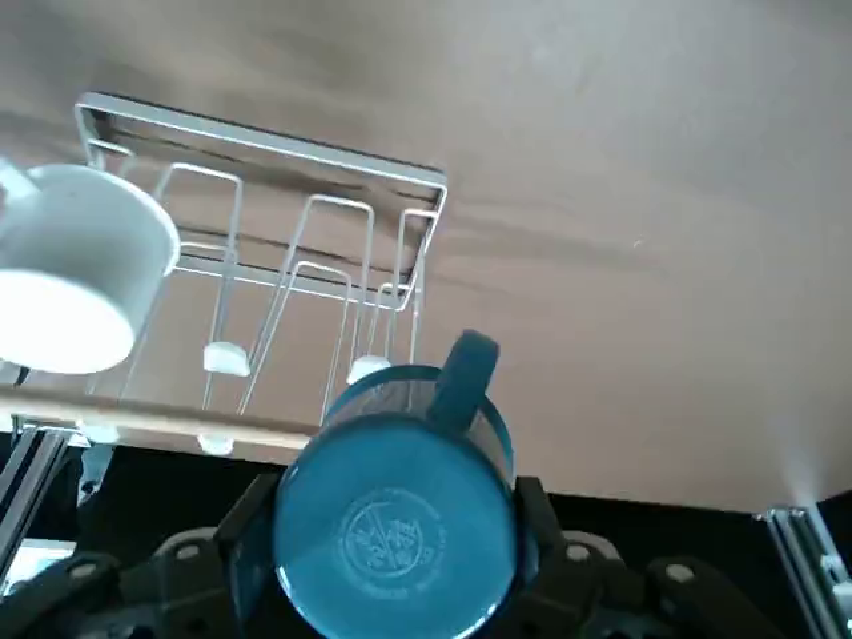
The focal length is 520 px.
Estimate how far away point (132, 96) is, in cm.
30.5
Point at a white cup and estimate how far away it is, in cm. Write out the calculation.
Position in the image: (89, 245)
Edge pixels: (89, 168), (89, 372)
Size in pixels = 372 - 168 = 204 px
Real size ≈ 9.2 cm
Depth = focal length · real size / size in pixels = 520 · 9.2 / 204 = 23.5 cm
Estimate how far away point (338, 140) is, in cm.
32.8
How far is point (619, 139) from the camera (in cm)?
32.6
